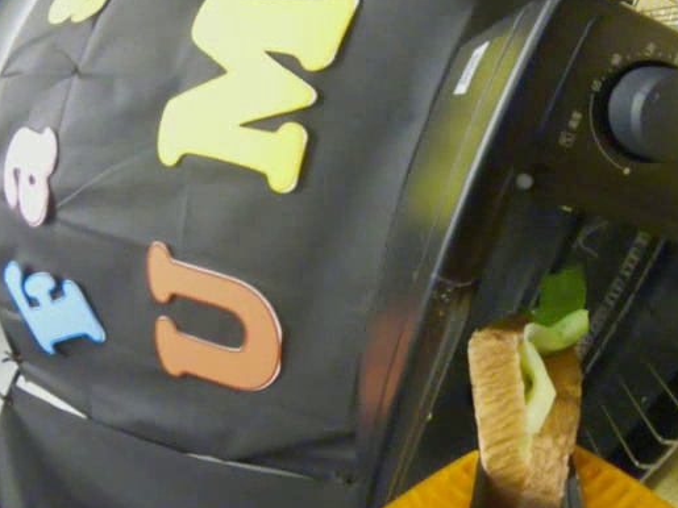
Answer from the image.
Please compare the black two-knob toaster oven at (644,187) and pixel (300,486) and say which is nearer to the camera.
black two-knob toaster oven at (644,187)
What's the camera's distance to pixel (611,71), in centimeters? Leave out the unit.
10.0
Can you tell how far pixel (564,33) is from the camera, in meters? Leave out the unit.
0.098
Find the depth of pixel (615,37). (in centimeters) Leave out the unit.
9.5
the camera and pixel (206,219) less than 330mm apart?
No.
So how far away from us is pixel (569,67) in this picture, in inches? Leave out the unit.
4.1
